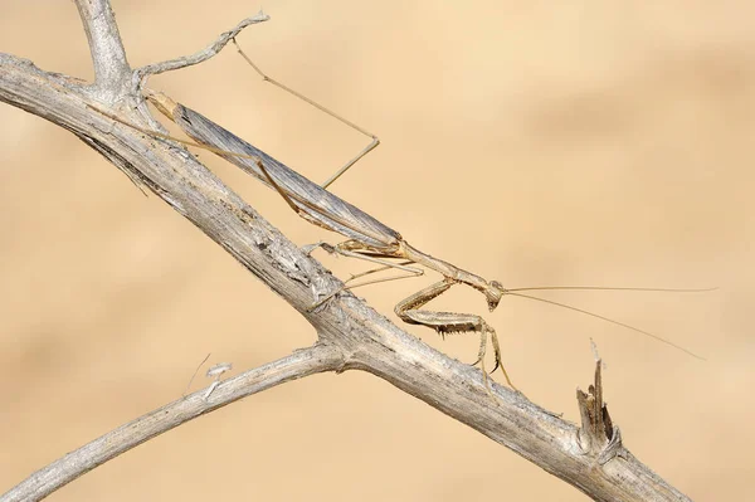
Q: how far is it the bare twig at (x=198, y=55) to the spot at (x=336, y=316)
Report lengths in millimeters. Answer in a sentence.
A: They're about 44 millimeters apart.
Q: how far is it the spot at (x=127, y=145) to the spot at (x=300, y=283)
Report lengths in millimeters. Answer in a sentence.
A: They're about 31 millimeters apart.
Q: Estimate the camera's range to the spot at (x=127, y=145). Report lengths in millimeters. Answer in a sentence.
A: I'd estimate 169 millimeters.
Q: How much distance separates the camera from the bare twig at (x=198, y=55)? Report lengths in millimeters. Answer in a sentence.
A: The depth is 178 millimeters.
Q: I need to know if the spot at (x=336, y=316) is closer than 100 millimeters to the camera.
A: no
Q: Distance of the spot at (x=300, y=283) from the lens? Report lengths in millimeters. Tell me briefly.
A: Looks like 173 millimeters.
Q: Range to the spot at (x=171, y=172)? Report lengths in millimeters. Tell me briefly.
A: About 171 millimeters from the camera.
